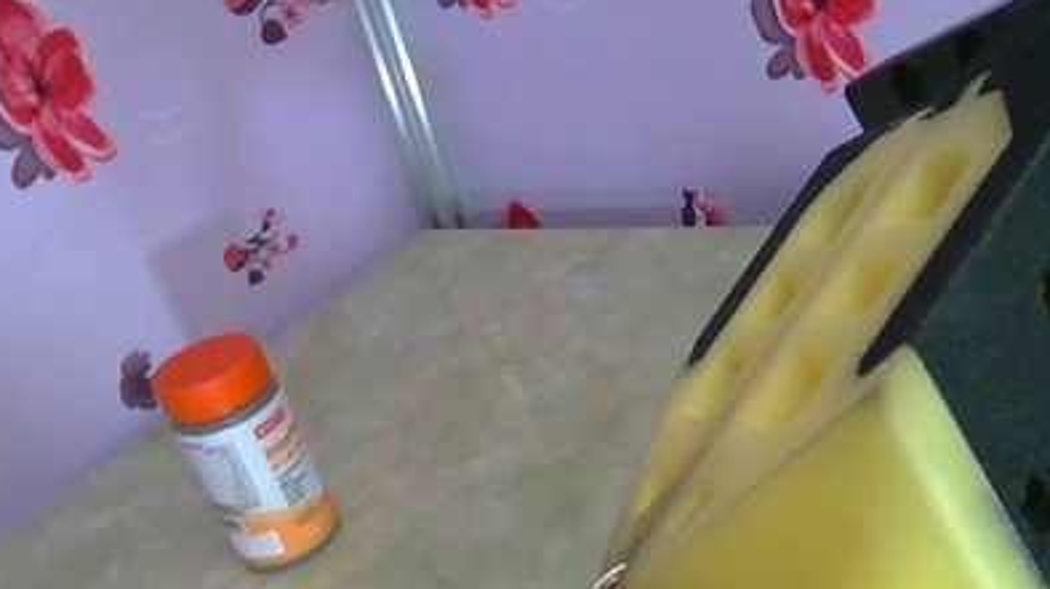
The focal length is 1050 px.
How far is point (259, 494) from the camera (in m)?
0.492
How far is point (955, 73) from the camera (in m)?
0.134
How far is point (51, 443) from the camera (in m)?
0.668
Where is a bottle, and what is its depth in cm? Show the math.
Position in the image: (219, 393)
Edges: (195, 345), (301, 557)
Size in the image = √((301 − 195)² + (557 − 345)²) = 237 px
True size ≈ 11.4 cm
Distance = focal length × true size ÷ size in the image = 1050 × 11.4 ÷ 237 = 50.5 cm
